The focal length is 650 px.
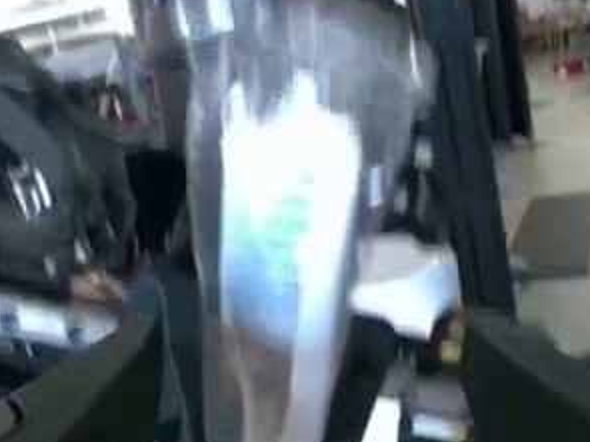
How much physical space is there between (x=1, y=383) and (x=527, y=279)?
3.118 m

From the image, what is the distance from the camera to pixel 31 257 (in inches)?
7.46

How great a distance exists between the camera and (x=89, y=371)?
0.082 metres

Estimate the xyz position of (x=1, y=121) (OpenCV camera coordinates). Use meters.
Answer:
(-0.179, -0.061, 0.385)

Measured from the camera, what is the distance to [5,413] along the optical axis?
70 millimetres

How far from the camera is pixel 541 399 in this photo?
0.082m

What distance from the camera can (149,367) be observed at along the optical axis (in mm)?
90

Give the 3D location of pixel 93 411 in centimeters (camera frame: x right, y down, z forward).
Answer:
(-2.3, 2.1, 7.1)

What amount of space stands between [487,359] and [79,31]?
5017 millimetres

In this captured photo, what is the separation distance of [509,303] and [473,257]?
0.051m

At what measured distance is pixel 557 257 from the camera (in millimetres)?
3168

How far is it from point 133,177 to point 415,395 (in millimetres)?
148

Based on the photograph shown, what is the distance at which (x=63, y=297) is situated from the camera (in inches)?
7.58

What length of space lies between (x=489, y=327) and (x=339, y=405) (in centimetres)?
9.2

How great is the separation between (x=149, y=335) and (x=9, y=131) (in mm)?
329

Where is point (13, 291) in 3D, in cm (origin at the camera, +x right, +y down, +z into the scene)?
(-8.5, 2.1, 19.0)

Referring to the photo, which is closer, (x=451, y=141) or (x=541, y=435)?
(x=541, y=435)

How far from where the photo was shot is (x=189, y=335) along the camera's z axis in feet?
0.542

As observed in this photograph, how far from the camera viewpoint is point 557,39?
17.981 ft
